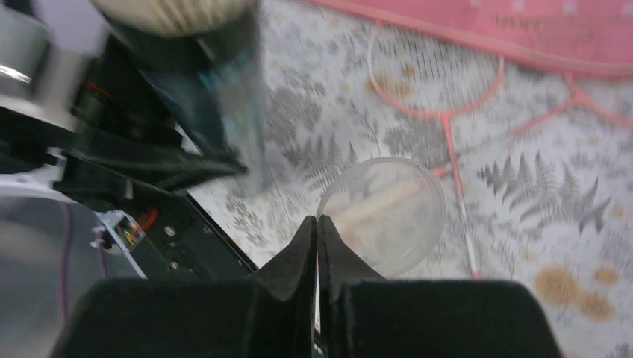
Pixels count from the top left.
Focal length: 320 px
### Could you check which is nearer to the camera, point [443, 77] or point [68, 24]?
Looks like point [443, 77].

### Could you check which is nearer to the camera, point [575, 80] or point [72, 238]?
Looks like point [575, 80].

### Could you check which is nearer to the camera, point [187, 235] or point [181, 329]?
Looks like point [181, 329].

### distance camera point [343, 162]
490 mm.

